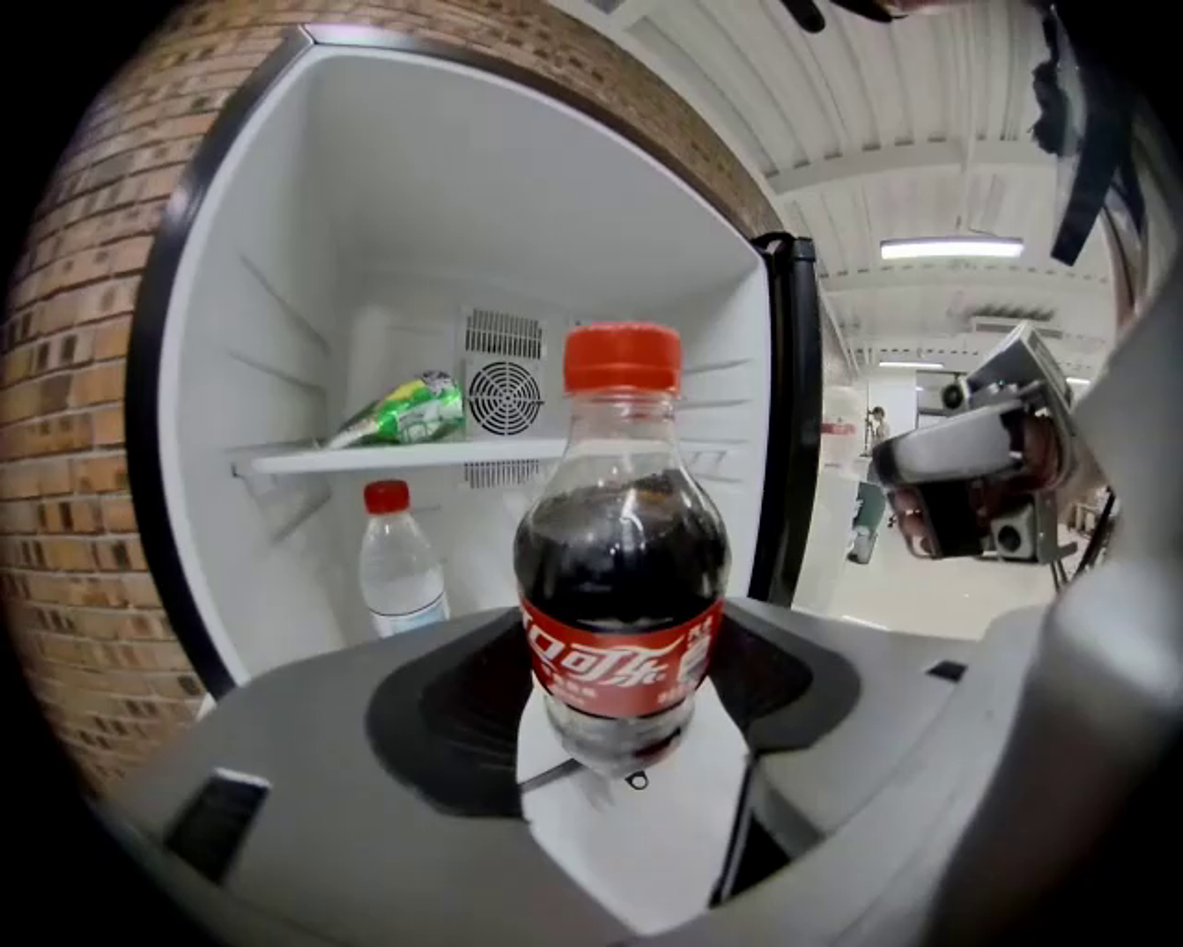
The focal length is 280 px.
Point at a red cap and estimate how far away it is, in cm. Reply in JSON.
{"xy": [610, 354], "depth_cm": 7.7}
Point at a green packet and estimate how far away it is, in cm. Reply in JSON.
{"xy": [426, 409], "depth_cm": 15.4}
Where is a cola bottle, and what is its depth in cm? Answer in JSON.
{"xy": [621, 561], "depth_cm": 7.0}
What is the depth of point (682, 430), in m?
0.327
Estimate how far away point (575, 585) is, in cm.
7.1
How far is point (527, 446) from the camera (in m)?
0.156
